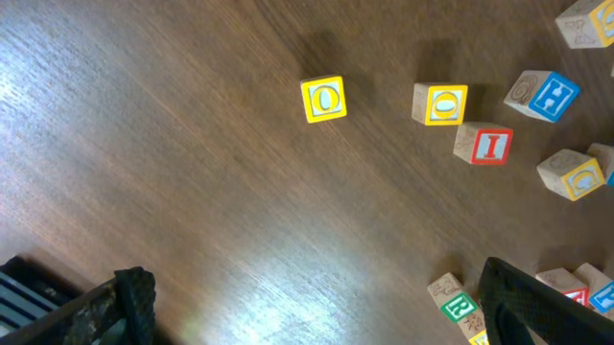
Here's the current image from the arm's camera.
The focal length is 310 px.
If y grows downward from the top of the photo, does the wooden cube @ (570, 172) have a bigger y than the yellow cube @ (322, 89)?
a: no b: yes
b
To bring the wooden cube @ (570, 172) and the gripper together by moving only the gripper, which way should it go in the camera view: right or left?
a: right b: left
a
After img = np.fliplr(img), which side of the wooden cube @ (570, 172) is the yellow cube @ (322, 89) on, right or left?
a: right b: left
a
